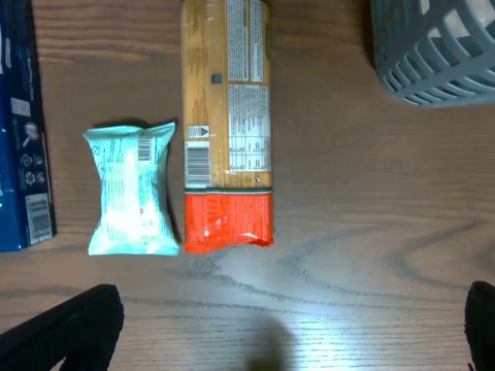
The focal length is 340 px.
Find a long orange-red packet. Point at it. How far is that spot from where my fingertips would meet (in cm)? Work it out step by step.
Where the fingertips would meet: pixel (276, 304), depth ≈ 9.5 cm
Long orange-red packet: pixel (226, 25), depth ≈ 29.9 cm
Ahead = object depth − fingertip depth = 29.9 − 9.5 = 20.4 cm
Right of the fingertips ≈ -4.7 cm
Down from the fingertips ≈ -17.8 cm
Distance = √(ahead² + right² + down²) = √(20.4² + (-4.7)² + (-17.8)²) = 27.5 cm
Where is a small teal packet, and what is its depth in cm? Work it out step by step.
Position in the image: (129, 147)
Edge pixels: (129, 126), (132, 253)
Span in the image = √((132 − 129)² + (253 − 126)²) = 127 px
Actual span ≈ 12.3 cm
Distance = focal length × actual span ÷ span in the image = 340 × 12.3 ÷ 127 = 32.9 cm
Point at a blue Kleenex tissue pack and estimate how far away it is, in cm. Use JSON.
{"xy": [1, 215], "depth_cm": 28.8}
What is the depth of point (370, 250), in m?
0.35
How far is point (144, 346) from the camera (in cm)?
35.2
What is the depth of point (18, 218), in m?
0.29
